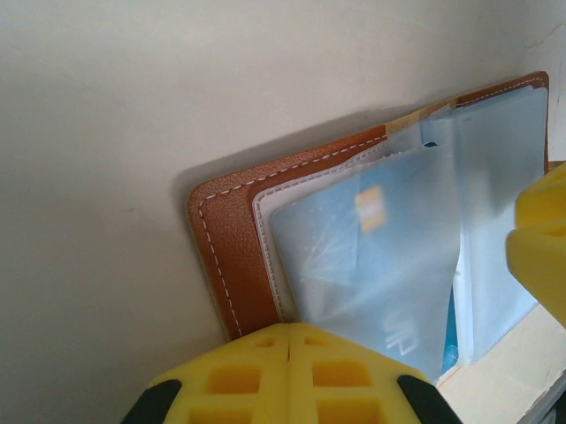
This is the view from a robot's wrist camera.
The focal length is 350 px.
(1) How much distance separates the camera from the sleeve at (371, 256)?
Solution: Approx. 9.6 cm
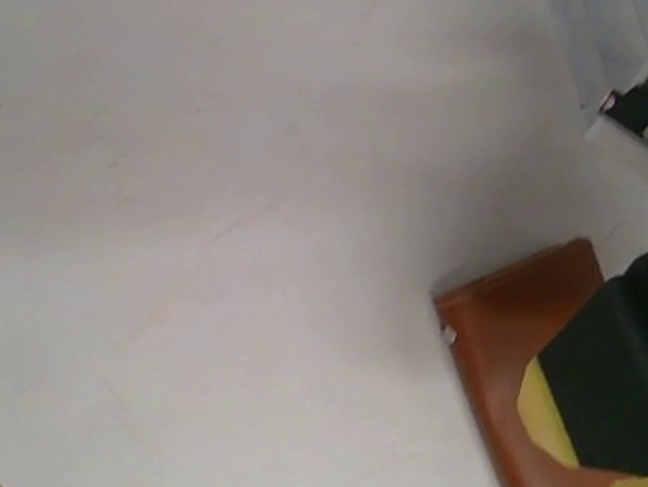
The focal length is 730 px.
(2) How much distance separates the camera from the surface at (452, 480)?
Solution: Approx. 29.3 cm
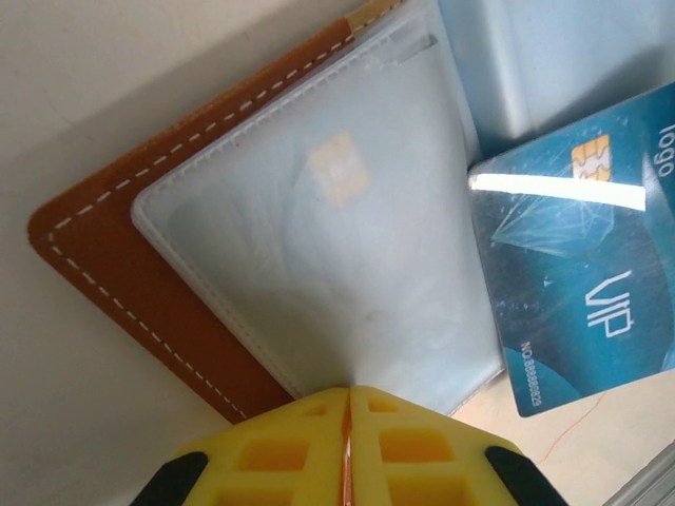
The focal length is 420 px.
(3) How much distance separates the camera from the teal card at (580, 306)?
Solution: Approx. 10.7 cm
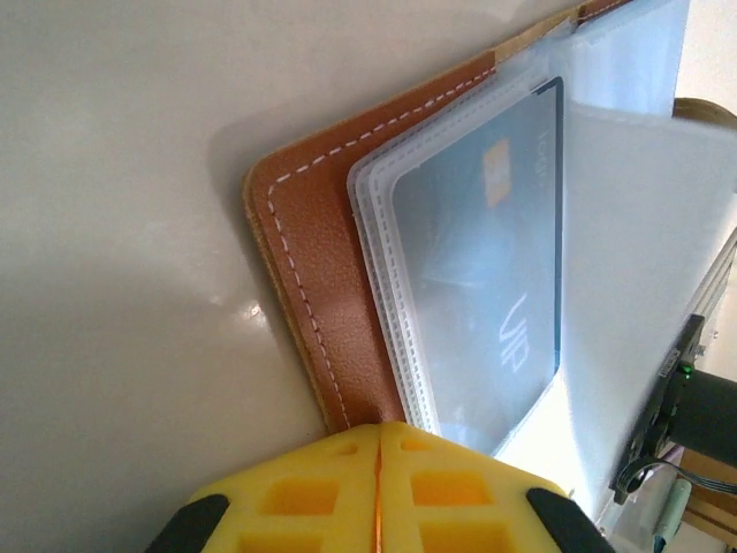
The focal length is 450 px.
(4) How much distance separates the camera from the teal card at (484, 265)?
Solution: Approx. 10.4 cm
